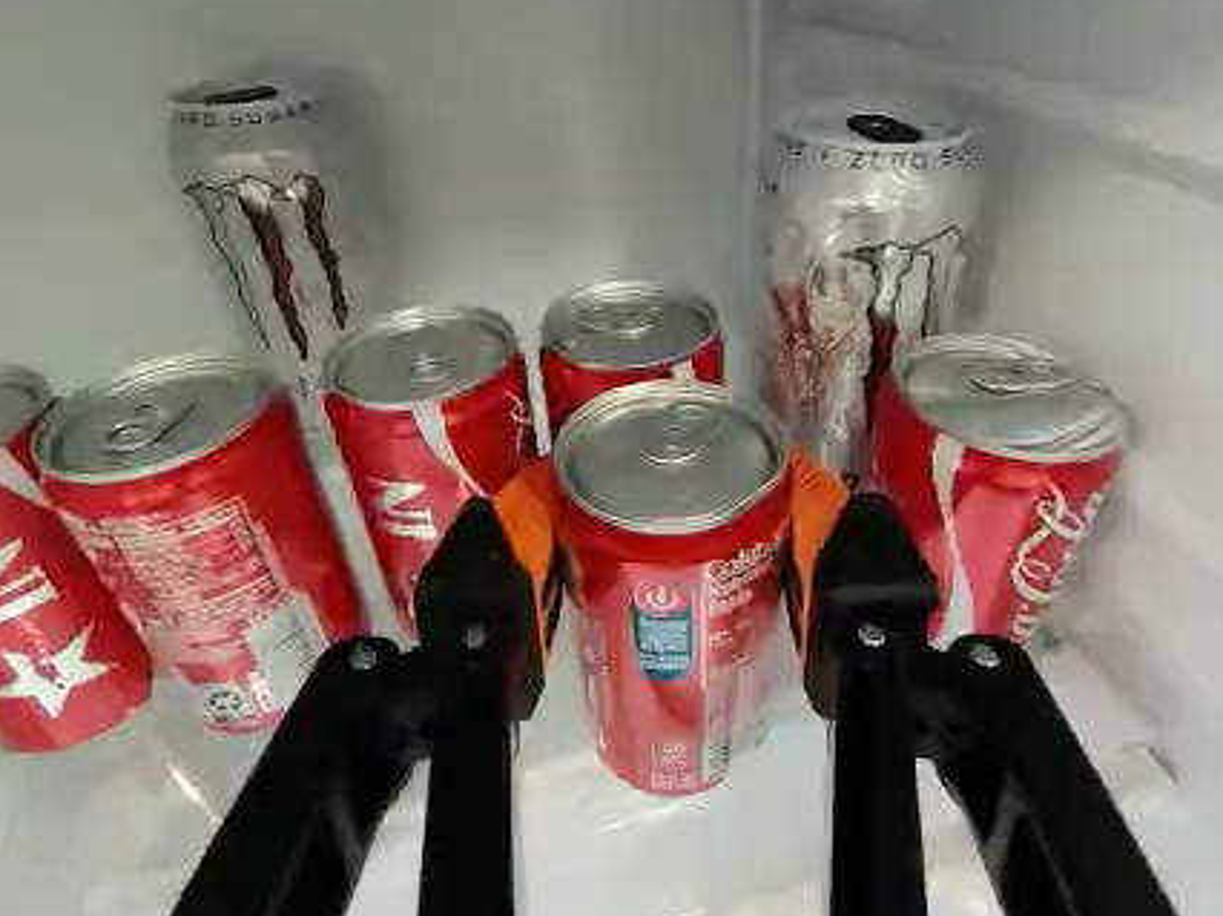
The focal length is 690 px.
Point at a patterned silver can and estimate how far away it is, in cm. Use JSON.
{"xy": [874, 185], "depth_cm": 18.4}
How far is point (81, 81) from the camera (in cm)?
26.0
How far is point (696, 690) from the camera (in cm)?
14.4
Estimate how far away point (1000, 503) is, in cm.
15.9
